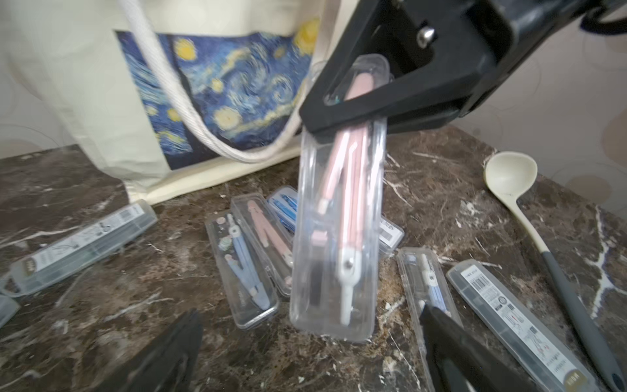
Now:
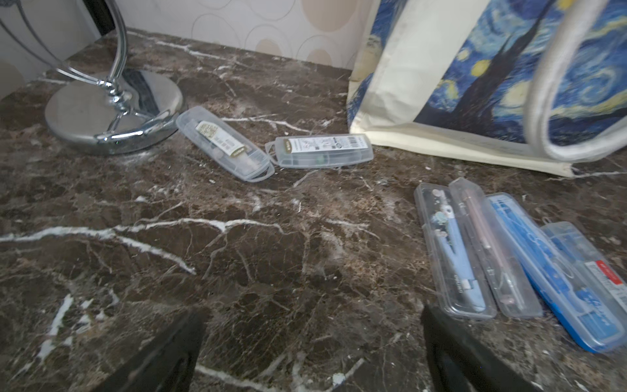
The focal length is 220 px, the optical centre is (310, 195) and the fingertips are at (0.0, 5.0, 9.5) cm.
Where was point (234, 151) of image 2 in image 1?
out of view
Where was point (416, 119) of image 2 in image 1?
[172, 167]
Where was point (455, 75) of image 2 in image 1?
[163, 126]
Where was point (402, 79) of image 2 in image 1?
[122, 146]
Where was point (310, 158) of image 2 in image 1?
[69, 262]
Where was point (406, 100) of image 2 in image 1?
[145, 159]
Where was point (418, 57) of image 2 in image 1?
[116, 126]
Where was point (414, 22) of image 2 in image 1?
[74, 104]
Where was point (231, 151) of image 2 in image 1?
out of view
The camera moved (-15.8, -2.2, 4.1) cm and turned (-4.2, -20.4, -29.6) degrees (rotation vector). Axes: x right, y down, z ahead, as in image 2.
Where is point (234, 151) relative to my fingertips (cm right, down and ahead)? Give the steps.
Same point in image 1: out of view, so can't triangulate
Estimated depth ≈ 25.3 cm
Right of the camera ≈ -8.8 cm
Down from the camera ≈ -4.7 cm
Offset = (right, down, depth) − fingertips = (-8.8, -4.7, 25.3) − (0.0, 5.0, 9.5) = (-8.8, -9.7, 15.8) cm
Would closing now pinch that exact spot? no
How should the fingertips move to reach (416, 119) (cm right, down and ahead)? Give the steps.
Same point in image 1: (172, 167)
Lens distortion: small
With the camera's turn undone = (172, 167) rotated by (4.2, 20.4, 29.6) degrees = (291, 116)
Disparity in x = 291 − 416 = -125 px
Pixels from centre = 291 − 310 = -19 px
Depth = (focal length × move right − pixels from centre × move ahead) / disparity = (220 × (-15.8) − (-19) × 4.1) / (-125) = (-3476 − (-77.9)) / (-125) = -3398.1 / (-125) = 27.2 cm
Right of the camera ≈ 13.2 cm
Down from the camera ≈ -8.9 cm
Offset = (right, down, depth) − fingertips = (13.2, -8.9, 27.2) − (0.0, 5.0, 9.5) = (13.2, -13.9, 17.7) cm
Would closing now pinch that exact spot? no
